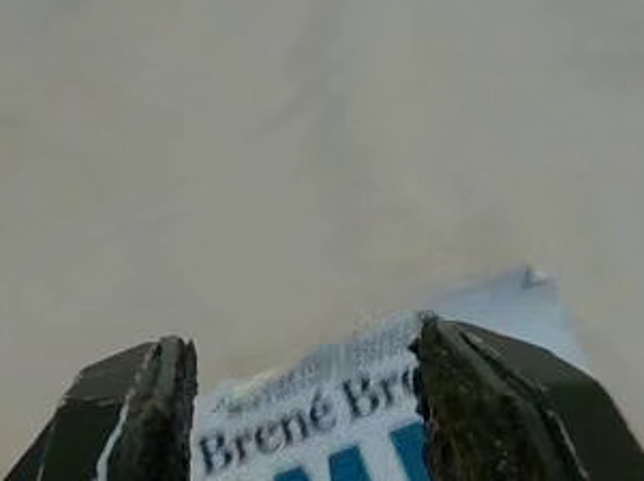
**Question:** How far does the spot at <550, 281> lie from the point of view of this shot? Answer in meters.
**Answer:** 0.293 meters

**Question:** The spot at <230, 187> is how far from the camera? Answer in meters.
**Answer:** 0.326 meters

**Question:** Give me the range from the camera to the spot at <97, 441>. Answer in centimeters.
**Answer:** 7.3 centimeters

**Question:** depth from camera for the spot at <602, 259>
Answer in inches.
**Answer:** 11.7 inches

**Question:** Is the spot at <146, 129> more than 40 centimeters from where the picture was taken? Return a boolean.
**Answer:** False

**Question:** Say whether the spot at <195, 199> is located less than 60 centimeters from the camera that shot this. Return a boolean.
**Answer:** True

